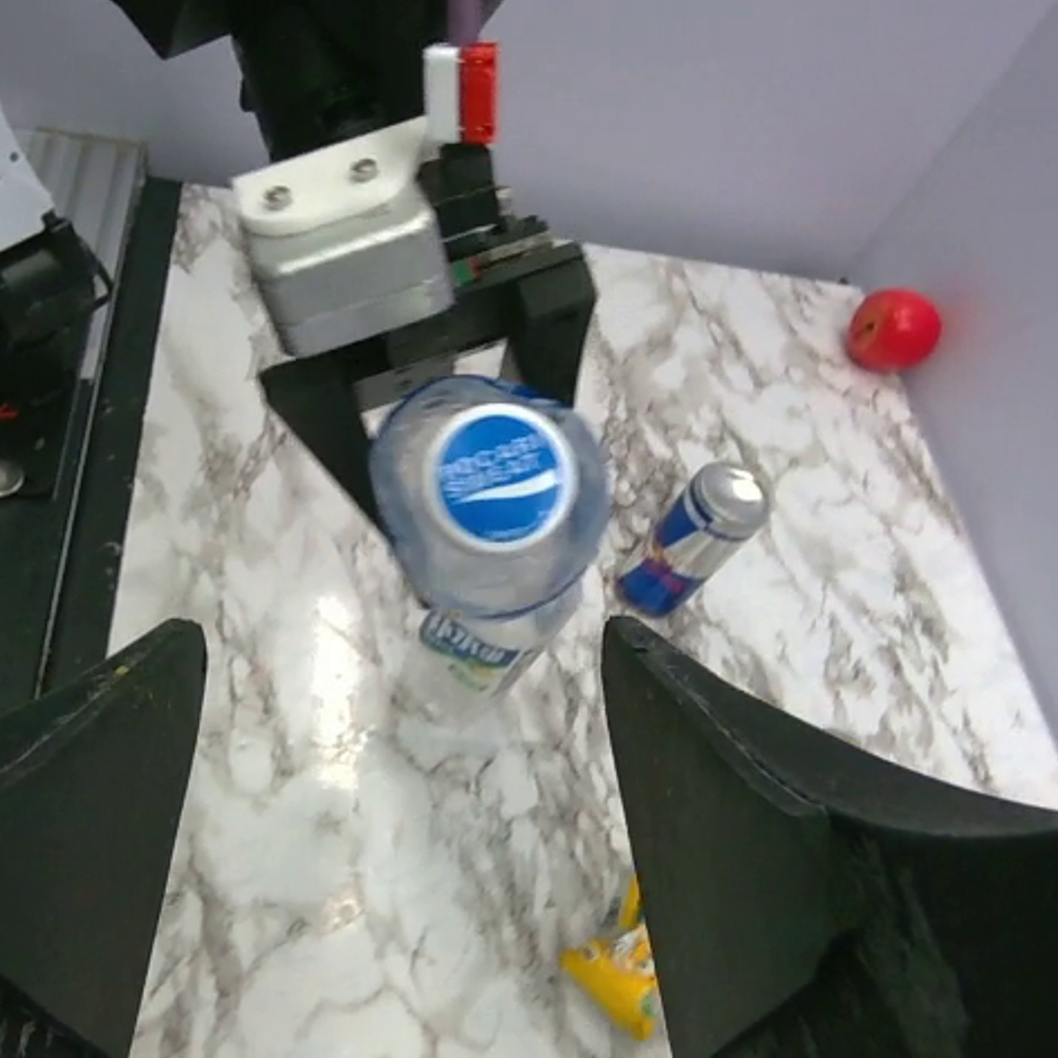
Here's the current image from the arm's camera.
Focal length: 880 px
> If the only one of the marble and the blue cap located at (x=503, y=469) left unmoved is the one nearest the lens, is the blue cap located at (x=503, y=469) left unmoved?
yes
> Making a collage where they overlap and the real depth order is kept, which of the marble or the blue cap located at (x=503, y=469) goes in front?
the blue cap
